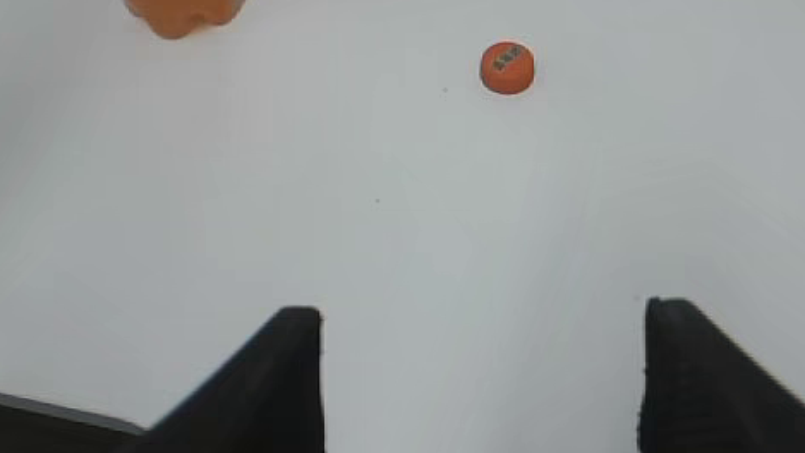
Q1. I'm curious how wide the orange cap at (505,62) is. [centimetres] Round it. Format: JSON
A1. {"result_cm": 3}

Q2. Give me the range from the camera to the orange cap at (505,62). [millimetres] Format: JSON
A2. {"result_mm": 438}

